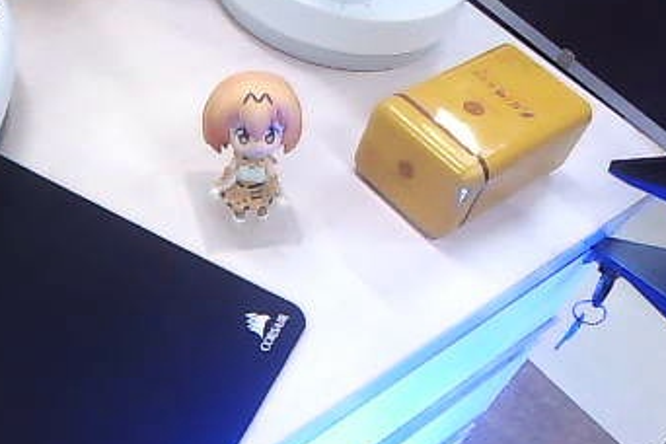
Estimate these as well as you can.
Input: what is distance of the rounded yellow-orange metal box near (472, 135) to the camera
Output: approx. 542 millimeters
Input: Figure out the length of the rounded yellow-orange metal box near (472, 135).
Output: approx. 146 millimeters
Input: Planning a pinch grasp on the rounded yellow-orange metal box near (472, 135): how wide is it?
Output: approx. 91 millimeters
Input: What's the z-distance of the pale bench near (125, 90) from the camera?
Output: approx. 602 millimeters
